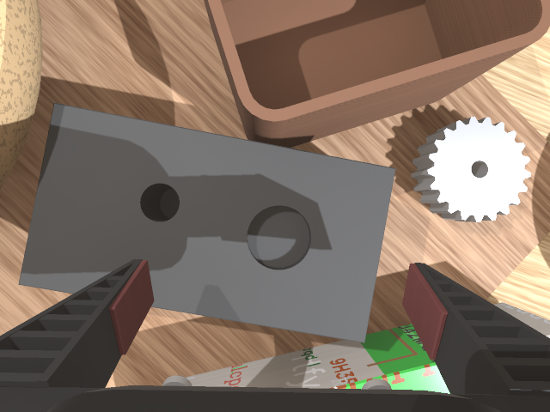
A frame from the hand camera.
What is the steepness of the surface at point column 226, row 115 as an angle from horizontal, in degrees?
0
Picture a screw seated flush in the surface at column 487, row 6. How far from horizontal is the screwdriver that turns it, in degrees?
0
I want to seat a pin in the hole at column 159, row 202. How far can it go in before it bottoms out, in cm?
3
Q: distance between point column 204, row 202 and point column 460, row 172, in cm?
13
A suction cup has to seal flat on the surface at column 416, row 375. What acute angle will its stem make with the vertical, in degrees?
0
